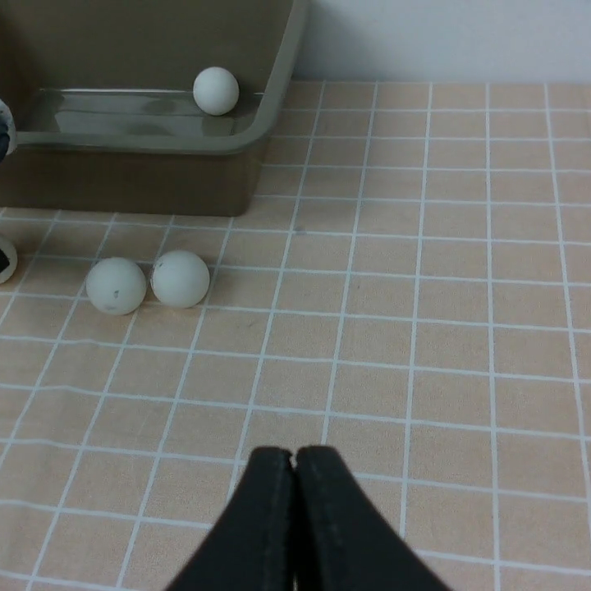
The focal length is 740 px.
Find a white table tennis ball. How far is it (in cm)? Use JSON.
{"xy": [178, 272], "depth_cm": 49.5}
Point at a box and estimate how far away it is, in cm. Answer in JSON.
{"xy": [91, 64], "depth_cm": 69.5}
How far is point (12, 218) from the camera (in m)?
0.607
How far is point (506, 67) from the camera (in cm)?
64.5
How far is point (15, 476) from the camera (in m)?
0.445
